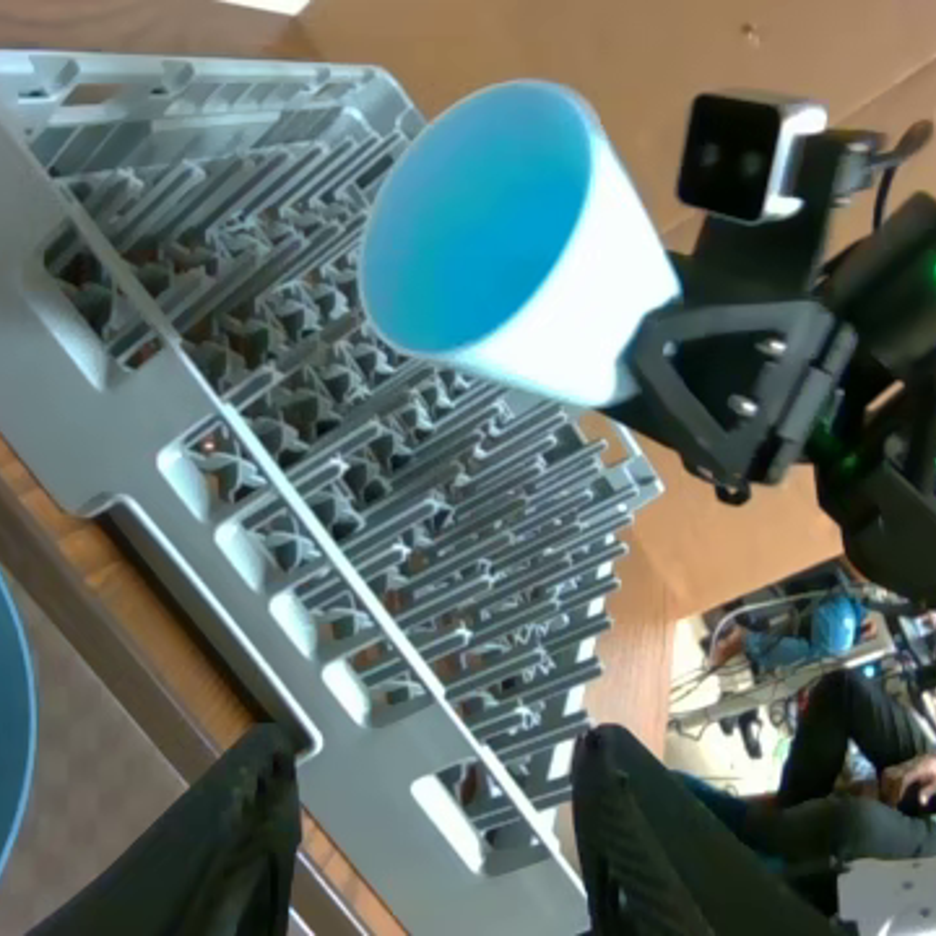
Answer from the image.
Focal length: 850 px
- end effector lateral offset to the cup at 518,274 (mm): 23 to the right
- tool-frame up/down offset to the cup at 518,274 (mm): 16 up
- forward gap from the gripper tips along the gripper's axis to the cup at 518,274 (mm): 170
